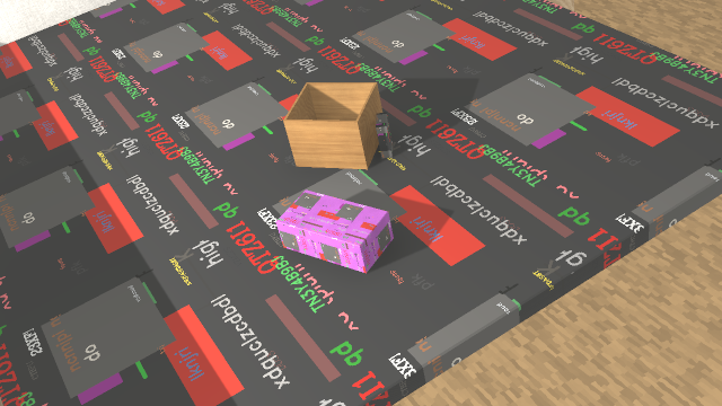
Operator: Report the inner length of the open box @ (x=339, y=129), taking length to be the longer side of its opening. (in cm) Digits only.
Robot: 9.9
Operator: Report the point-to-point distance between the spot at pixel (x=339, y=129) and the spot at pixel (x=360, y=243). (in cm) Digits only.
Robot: 20.6
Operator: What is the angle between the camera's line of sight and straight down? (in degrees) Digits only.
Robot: 51
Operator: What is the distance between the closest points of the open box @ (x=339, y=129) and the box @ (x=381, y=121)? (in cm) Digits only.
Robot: 0.5
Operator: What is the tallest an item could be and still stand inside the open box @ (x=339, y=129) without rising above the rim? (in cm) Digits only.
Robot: 7.5
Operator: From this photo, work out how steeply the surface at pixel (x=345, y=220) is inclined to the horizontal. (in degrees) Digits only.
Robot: 0
